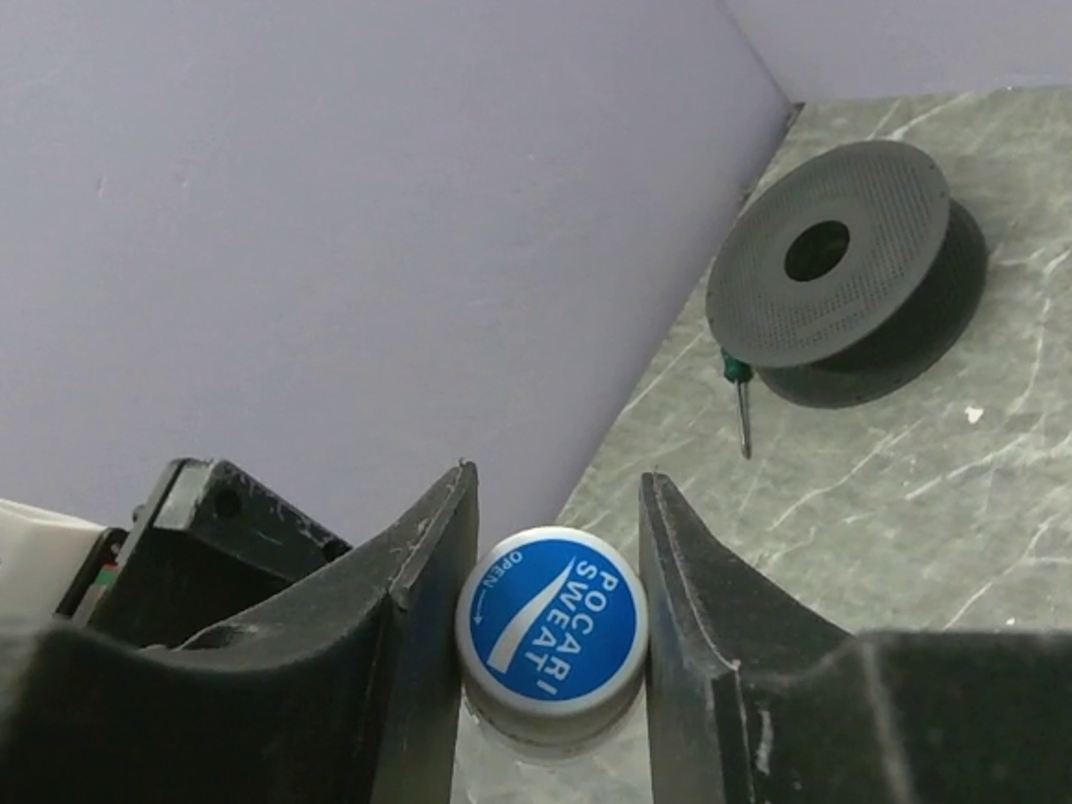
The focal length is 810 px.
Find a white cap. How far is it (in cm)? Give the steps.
Position in the image: (552, 614)
Opposite edges: (551, 527), (551, 754)
Span in pixels = 754 - 527 = 227 px
True span: about 3.1 cm
Depth = focal length * true span / span in pixels = 810 * 3.1 / 227 = 11.1 cm
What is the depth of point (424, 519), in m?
0.12
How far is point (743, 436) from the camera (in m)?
0.65
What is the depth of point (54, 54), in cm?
51.4
